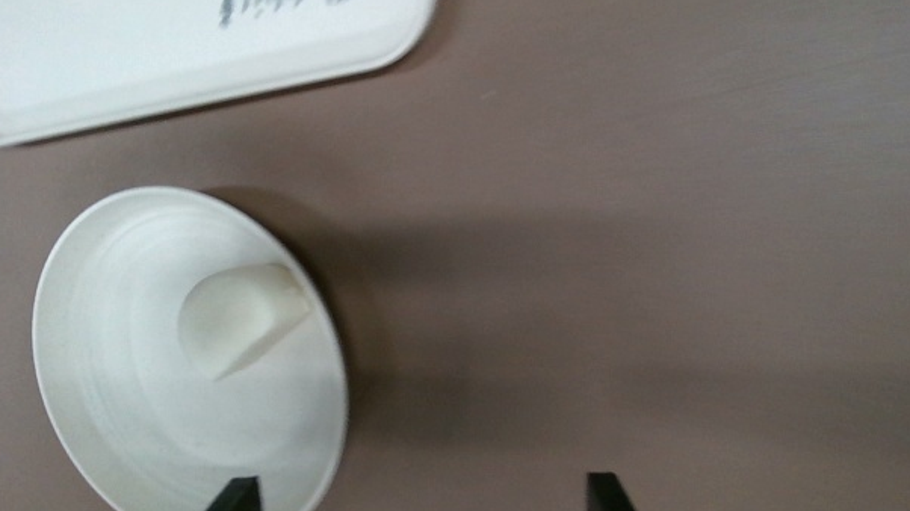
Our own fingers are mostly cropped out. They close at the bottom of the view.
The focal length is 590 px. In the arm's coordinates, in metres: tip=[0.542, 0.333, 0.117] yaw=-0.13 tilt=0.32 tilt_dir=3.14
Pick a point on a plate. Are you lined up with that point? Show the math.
Plate: at (126, 393)
Where the gripper would land: (518, 359)
Offset right in the picture ≈ -0.228 m
Offset up in the picture ≈ -0.033 m
Picture right, in the arm's axes = (cos(yaw), sin(yaw)) = (cos(-0.13), sin(-0.13)) = (0.992, -0.130)
Picture up, in the arm's axes = (-sin(yaw), cos(yaw)) = (0.130, 0.992)
Move = offset right * picture right + offset up * picture up = -0.228 * (0.992, -0.130) + (-0.033) * (0.130, 0.992) = (-0.230, -0.003) m
New position = tip + move = (0.542, 0.333) + (-0.230, -0.003) = (0.312, 0.330) m
Length of the move = sqrt((-0.230)^2 + (-0.003)^2) = 0.230 m
Lined up (within 0.02 m)? 0.230 >= 0.02, so no
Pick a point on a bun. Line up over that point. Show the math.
Bun: at (241, 315)
Where the gripper would land: (518, 359)
Offset right in the picture ≈ -0.142 m
Offset up in the picture ≈ 0.019 m
Picture right, in the arm's axes = (cos(yaw), sin(yaw)) = (cos(-0.13), sin(-0.13)) = (0.992, -0.130)
Picture up, in the arm's axes = (-sin(yaw), cos(yaw)) = (0.130, 0.992)
Move = offset right * picture right + offset up * picture up = -0.142 * (0.992, -0.130) + 0.019 * (0.130, 0.992) = (-0.138, 0.037) m
New position = tip + move = (0.542, 0.333) + (-0.138, 0.037) = (0.404, 0.370) m
Length of the move = sqrt((-0.138)^2 + 0.037^2) = 0.143 m
Lined up to begin with (within 0.02 m)? 0.143 >= 0.02, so no
